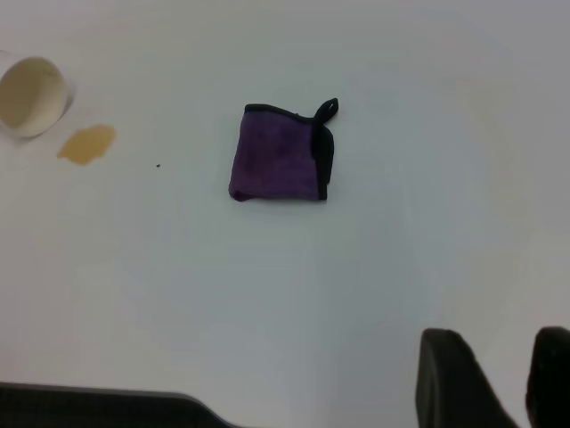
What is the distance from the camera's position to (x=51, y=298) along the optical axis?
512mm

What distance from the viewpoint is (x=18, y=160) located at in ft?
1.964

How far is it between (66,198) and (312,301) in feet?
0.919

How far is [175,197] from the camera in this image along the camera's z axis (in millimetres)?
569

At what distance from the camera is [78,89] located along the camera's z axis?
654mm

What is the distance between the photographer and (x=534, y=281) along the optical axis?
1.679 ft

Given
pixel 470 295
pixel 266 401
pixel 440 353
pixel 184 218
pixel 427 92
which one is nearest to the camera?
pixel 440 353

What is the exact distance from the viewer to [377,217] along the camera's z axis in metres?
0.552

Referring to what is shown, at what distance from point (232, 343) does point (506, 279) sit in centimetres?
26.3

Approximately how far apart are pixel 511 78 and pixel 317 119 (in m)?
0.244

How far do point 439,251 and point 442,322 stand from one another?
7.2 cm

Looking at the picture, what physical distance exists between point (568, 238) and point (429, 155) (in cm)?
15.9

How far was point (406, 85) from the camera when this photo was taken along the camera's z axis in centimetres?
65.0

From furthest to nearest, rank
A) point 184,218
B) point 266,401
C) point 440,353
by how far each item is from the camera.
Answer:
point 184,218, point 266,401, point 440,353

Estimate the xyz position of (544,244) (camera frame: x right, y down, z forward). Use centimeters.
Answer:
(25.7, 2.5, 53.2)

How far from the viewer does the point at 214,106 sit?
0.637 meters

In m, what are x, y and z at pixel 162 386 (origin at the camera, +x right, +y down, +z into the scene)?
(-0.101, 0.144, 0.467)

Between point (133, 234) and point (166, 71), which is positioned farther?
point (166, 71)

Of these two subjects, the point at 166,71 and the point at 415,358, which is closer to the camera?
the point at 415,358

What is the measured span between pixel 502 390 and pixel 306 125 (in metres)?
0.329

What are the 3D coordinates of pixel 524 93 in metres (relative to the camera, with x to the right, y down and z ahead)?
(0.285, -0.147, 0.639)

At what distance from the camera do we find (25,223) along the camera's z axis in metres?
0.556

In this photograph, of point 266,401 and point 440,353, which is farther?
point 266,401
